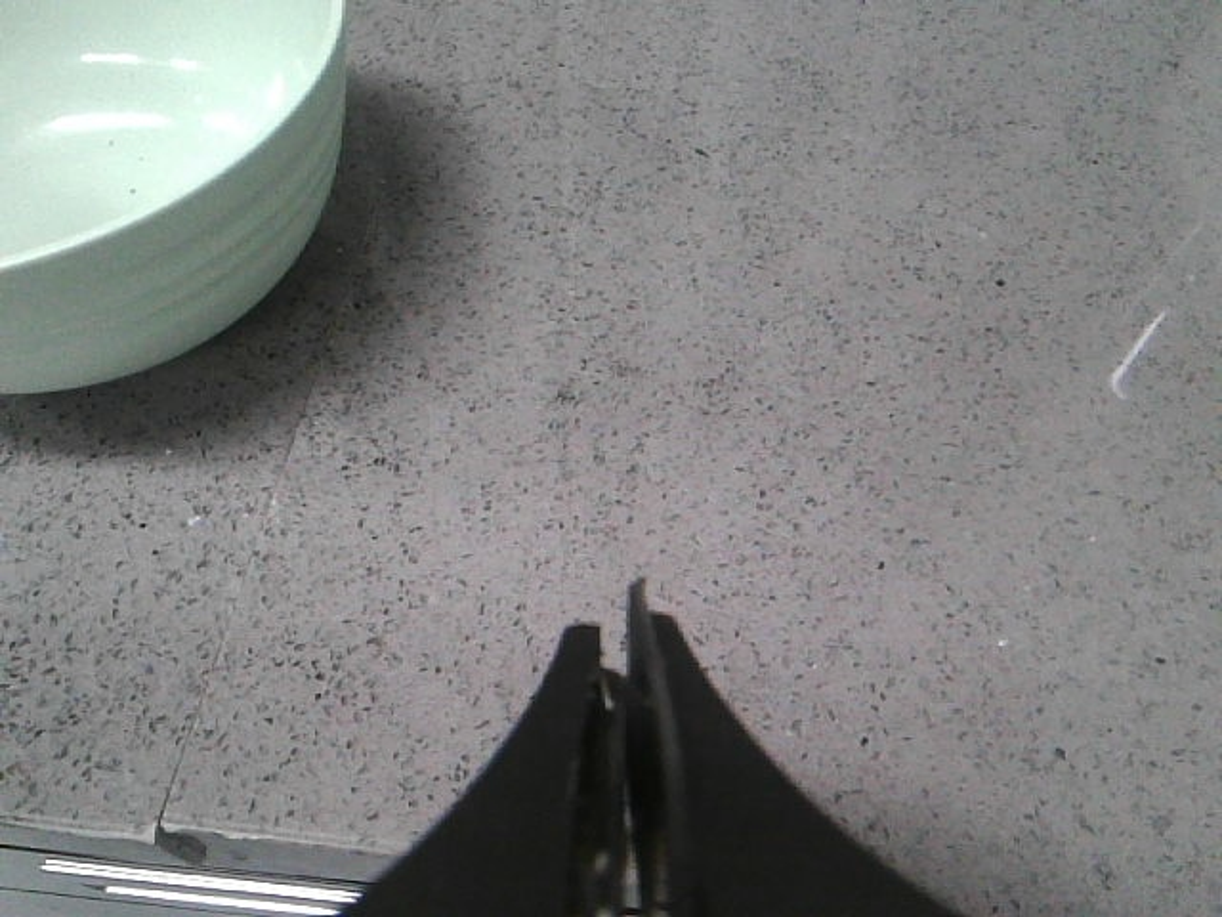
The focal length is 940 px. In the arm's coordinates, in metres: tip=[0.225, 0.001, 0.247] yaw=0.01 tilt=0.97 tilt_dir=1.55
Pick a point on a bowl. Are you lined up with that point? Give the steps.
Bowl: at (172, 128)
Spot straight below the gripper: (610, 895)
Error right in the picture ~ -0.158 m
Error up in the picture ~ 0.256 m
Picture right, in the arm's axes = (cos(yaw), sin(yaw)) = (cos(0.01), sin(0.01)) = (1.000, 0.010)
Picture up, in the arm's axes = (-sin(yaw), cos(yaw)) = (-0.010, 1.000)
Move = error right * picture right + error up * picture up = -0.158 * (1.000, 0.010) + 0.256 * (-0.010, 1.000) = (-0.161, 0.254) m
Target = tip + move = (0.225, 0.001) + (-0.161, 0.254) = (0.064, 0.255) m
Distance to move = sqrt((-0.161)**2 + 0.254**2) = 0.301 m
Lined up (within 0.02 m)? 0.301 >= 0.02, so no
